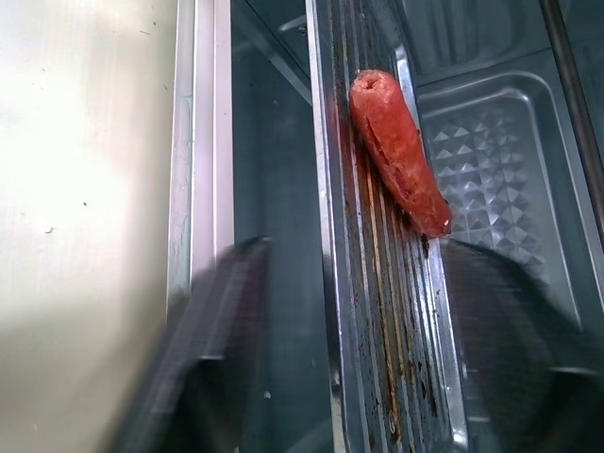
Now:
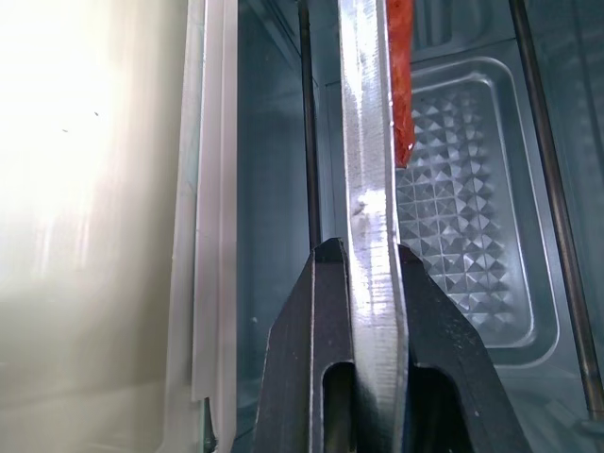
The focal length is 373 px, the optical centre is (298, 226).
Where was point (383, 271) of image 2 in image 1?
moved
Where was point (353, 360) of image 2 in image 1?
moved
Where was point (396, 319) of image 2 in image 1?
moved
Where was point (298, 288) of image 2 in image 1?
on the gripper
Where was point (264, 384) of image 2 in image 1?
on the gripper
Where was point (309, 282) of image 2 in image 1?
on the gripper
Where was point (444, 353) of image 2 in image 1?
on the gripper
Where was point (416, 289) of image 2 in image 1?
on the gripper
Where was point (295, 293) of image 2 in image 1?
on the gripper
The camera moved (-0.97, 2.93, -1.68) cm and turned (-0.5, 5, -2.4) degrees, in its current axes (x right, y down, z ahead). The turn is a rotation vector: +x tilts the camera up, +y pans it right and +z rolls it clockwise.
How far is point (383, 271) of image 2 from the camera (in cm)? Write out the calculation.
Match in image 1: it moved, so can't triangulate
Estimated depth ≈ 6.1 cm
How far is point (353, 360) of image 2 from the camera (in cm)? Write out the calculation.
Match in image 1: it moved, so can't triangulate
Estimated depth ≈ 6.0 cm
